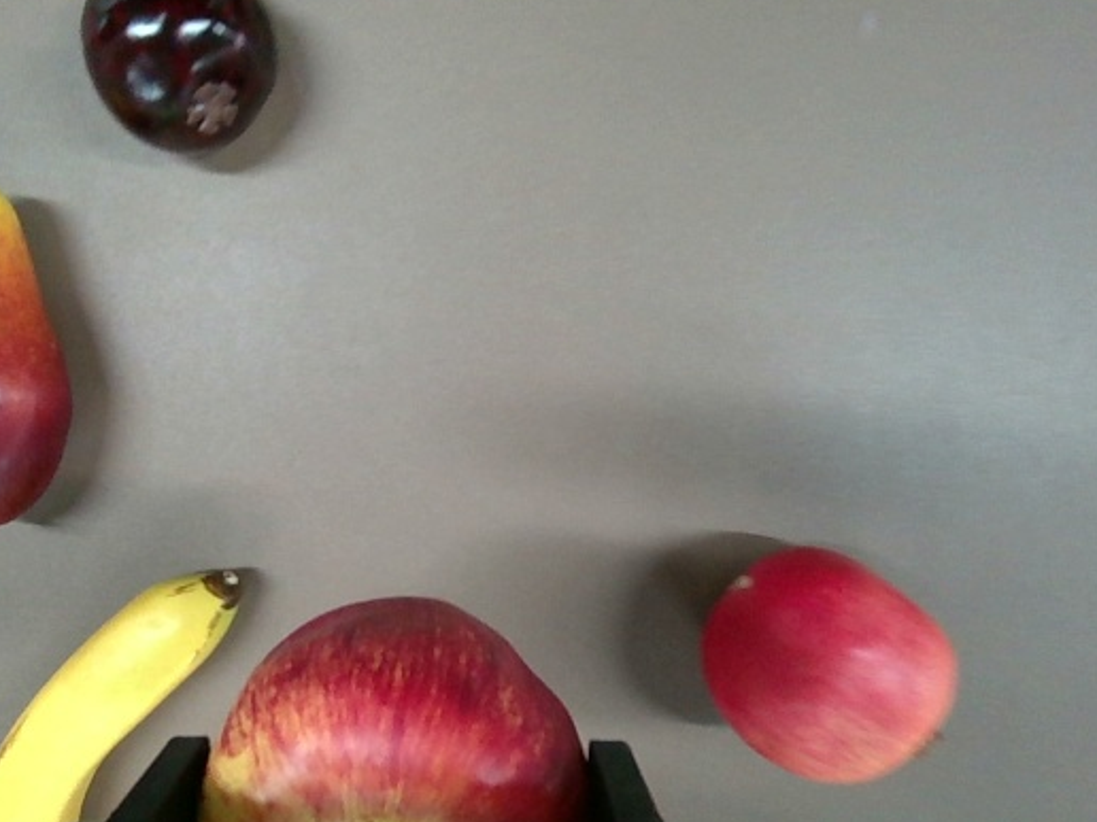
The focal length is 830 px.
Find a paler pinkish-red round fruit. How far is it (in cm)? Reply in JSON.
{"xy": [828, 663], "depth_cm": 25.5}
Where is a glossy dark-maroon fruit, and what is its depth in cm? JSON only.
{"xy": [179, 52], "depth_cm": 25.2}
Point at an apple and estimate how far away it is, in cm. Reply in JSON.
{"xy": [392, 799], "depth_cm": 12.7}
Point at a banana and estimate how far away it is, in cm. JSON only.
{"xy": [100, 714], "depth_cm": 30.3}
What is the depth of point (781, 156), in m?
0.296
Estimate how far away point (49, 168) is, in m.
0.306
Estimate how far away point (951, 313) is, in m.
0.303
